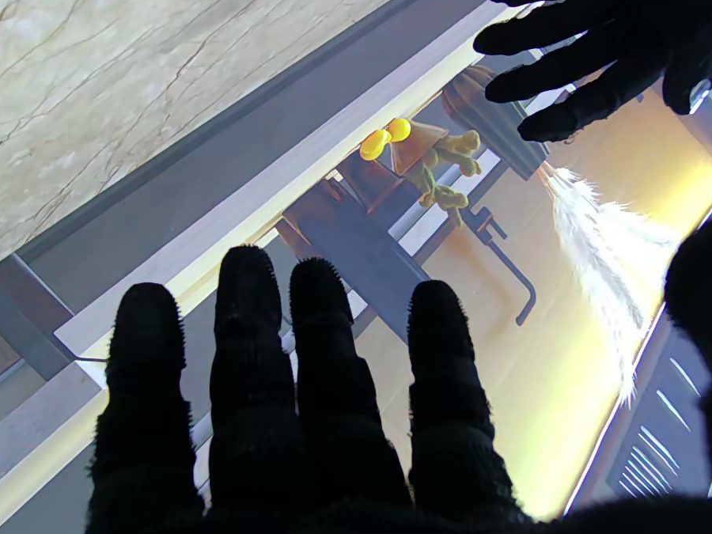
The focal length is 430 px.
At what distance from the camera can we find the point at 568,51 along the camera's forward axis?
0.268 meters

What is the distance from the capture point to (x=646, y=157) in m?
0.787

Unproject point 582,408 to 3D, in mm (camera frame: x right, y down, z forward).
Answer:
(305, 191, 595)

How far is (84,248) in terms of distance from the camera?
0.423 metres

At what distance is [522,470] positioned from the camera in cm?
53.6

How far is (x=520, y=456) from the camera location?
53.8 cm

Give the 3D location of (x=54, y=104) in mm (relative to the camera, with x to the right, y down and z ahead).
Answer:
(-186, -100, 256)

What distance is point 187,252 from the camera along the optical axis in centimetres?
45.5

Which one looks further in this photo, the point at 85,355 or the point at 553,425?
the point at 553,425

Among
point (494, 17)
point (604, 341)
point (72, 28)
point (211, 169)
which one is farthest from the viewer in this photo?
point (494, 17)

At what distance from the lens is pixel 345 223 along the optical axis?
52.8 cm

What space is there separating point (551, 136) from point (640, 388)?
1.793 ft

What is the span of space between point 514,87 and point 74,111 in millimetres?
288

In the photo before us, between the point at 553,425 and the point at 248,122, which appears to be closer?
the point at 248,122

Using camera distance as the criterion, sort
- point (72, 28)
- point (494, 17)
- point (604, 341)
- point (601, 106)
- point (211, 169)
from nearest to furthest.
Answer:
point (72, 28)
point (601, 106)
point (211, 169)
point (604, 341)
point (494, 17)

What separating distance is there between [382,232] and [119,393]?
459mm

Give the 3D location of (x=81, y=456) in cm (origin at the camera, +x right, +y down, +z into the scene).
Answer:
(-24.7, 17.0, 37.7)

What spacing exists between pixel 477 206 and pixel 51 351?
0.530 meters

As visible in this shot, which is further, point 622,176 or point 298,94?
point 622,176

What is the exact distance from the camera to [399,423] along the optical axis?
490mm

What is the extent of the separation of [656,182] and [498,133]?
340 millimetres

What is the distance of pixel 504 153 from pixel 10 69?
0.605 meters

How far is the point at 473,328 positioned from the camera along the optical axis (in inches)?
22.03
